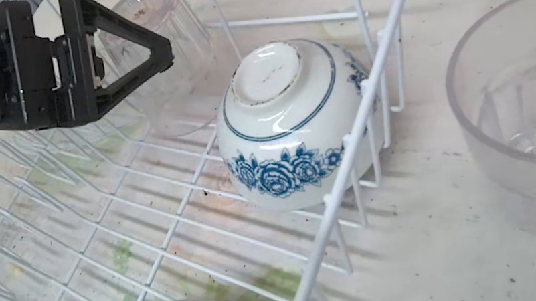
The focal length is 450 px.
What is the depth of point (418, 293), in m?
0.24
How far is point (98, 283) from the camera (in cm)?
37.3
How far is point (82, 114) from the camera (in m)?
0.24
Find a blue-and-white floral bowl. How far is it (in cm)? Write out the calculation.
Position in the image: (292, 97)
Opposite edges: (257, 205), (312, 41)
Span in pixels = √((312 − 257)² + (205 − 41)²) = 173 px
Real span ≈ 10.0 cm
Depth = focal length × real span / span in pixels = 450 × 10.0 / 173 = 26.0 cm
